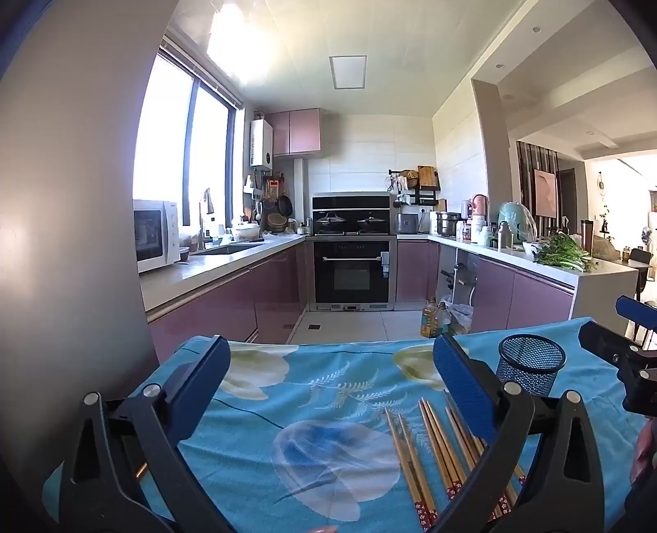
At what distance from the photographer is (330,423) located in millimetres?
251

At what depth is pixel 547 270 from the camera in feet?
2.208

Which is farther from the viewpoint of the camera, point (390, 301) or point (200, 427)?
point (390, 301)

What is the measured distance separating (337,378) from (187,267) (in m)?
0.741

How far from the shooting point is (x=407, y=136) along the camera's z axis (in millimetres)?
2716

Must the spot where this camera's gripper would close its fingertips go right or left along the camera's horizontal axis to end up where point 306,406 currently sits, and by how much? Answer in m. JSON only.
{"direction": "left", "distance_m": 0.030}

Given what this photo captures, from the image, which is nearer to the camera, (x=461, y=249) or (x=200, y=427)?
(x=200, y=427)

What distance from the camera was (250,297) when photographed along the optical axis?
1.134m

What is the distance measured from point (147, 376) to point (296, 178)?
110.32 inches

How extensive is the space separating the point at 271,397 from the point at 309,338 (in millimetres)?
1758

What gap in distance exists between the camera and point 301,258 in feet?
7.954

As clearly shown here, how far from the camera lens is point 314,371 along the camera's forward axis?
0.351m

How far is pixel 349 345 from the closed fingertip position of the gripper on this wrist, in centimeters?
30.0

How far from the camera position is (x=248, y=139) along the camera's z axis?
2.256 metres

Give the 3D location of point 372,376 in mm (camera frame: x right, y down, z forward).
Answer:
(60, 163, 339)

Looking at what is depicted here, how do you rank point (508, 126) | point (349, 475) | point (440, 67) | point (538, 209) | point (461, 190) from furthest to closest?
point (538, 209) → point (508, 126) → point (461, 190) → point (440, 67) → point (349, 475)

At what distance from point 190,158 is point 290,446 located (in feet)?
6.262

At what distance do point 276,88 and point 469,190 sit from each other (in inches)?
80.59

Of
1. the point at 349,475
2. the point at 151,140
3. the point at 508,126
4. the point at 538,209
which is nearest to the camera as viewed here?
the point at 349,475

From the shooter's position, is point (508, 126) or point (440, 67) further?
point (508, 126)

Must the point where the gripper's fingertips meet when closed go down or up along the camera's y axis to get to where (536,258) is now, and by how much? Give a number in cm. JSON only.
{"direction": "up", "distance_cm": 6.3}

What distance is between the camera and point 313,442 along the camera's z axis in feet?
0.728

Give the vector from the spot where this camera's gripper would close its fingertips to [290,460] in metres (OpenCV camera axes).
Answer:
(-0.040, 0.160, 0.064)

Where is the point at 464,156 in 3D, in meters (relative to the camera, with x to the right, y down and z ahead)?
(1.236, -1.010, 1.952)

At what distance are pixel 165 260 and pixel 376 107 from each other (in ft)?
8.922

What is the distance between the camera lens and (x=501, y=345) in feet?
0.737

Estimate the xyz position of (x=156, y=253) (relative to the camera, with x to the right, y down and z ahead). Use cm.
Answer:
(-60.4, -3.9, 72.6)
